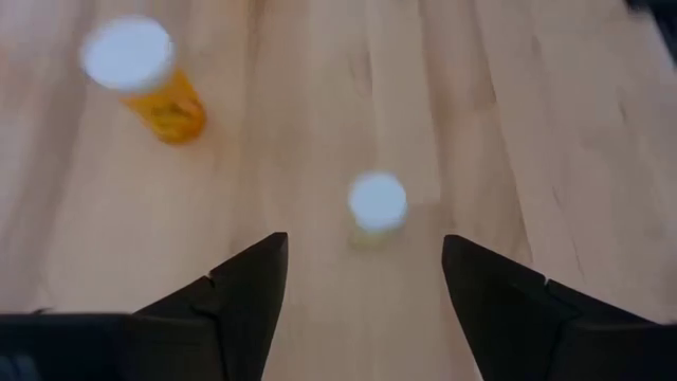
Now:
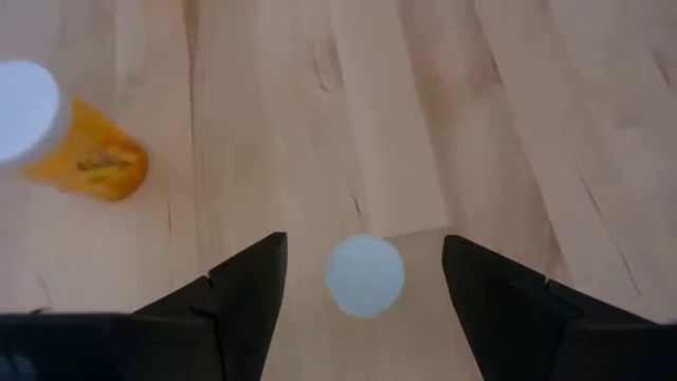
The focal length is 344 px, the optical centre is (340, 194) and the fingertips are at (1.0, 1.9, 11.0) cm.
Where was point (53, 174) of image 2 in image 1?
[140, 110]
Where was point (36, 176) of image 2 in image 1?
[130, 108]
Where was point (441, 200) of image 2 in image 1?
[437, 183]
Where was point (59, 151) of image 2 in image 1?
[150, 94]
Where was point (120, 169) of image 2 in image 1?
[187, 119]
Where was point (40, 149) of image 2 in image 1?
[139, 88]
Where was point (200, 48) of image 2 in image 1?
[259, 39]
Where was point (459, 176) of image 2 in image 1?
[454, 167]
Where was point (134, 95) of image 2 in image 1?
[203, 67]
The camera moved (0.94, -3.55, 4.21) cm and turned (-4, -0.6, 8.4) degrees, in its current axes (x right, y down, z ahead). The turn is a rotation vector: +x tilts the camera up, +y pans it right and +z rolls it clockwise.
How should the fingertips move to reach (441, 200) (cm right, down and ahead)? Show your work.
In image 1: (437, 183)
Lens distortion: small
Without the rotation = (437, 183) rotated by (4, 0.6, -8.4) degrees = (437, 144)
Shift in y = 144 - 200 = -56 px
Pixels from centre = 144 - 194 = -50 px
Depth = (focal length * move down - pixels from centre * move ahead) / shift = (344 * (-3.55) - (-50) * 4.21) / (-56) = (-1221.2 - (-210.5)) / (-56) = -1010.7 / (-56) = 18.0 cm
Right of the camera = (x - centre x) * depth / focal length = (441 - 340) * 18.0 / 344 = 5.3 cm
Down from the camera = (y - centre y) * depth / focal length = (200 - 194) * 18.0 / 344 = 0.3 cm
Offset = (right, down, depth) - fingertips = (5.3, 0.3, 18.0) - (1.0, 1.9, 11.0) = (4.3, -1.6, 7.0) cm
Is that point where the fingertips would close? no
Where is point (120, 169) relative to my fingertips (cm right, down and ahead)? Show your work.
In image 1: (187, 119)
Lens distortion: small
Without the rotation = (187, 119) rotated by (4, 0.6, -8.4) degrees = (178, 117)
Shift in x = 178 - 120 = 58 px
Pixels from centre = 178 - 340 = -162 px
Depth = (focal length * move right - pixels from centre * move ahead) / shift = (344 * 0.94 - (-162) * 4.21) / 58 = (323.36 - (-682.02)) / 58 = 1005.38 / 58 = 17.3 cm
Right of the camera: about -11.3 cm
Down from the camera: about -1.2 cm
Offset = (right, down, depth) - fingertips = (-11.3, -1.2, 17.3) - (1.0, 1.9, 11.0) = (-12.3, -3.1, 6.3) cm
Is that point where the fingertips would close? no
